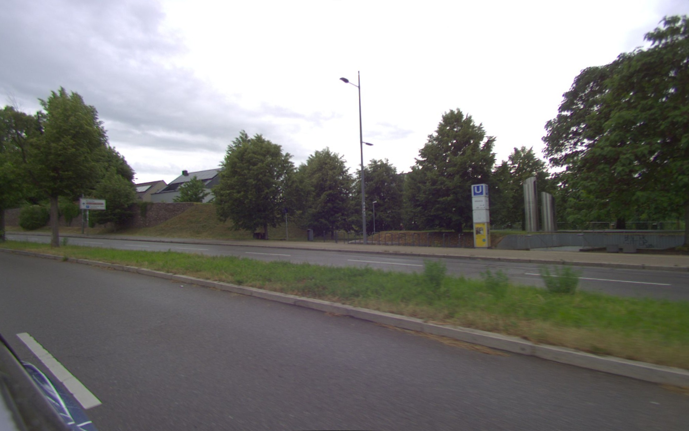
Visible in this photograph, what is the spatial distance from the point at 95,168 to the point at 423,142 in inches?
765

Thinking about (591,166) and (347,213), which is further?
(347,213)

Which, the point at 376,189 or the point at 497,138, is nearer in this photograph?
the point at 497,138

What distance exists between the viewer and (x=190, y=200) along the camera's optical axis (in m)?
45.1

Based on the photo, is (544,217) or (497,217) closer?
(497,217)

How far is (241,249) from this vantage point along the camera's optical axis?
21123 mm

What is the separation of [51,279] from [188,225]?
28051 millimetres

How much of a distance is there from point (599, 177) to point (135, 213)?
4310 cm

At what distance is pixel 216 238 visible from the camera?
34.1m

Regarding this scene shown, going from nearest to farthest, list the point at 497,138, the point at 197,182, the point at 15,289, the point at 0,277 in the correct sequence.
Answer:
the point at 15,289, the point at 0,277, the point at 497,138, the point at 197,182

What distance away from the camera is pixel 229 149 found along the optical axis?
125 feet

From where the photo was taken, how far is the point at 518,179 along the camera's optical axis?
1434 inches

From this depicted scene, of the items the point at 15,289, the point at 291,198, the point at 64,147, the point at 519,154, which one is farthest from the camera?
the point at 519,154

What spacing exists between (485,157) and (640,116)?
7736 millimetres

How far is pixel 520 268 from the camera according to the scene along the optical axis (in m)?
11.1

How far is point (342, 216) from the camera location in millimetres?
34333

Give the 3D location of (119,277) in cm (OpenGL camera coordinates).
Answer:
(-587, -164, -957)

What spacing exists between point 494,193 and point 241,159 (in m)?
18.5

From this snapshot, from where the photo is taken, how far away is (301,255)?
16.8 meters

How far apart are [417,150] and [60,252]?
21555 millimetres

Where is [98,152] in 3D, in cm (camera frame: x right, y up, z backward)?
(-1199, 297, -1781)

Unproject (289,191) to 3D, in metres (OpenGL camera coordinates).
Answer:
(-3.84, 1.68, -27.37)

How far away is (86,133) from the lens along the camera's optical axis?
17.1 meters
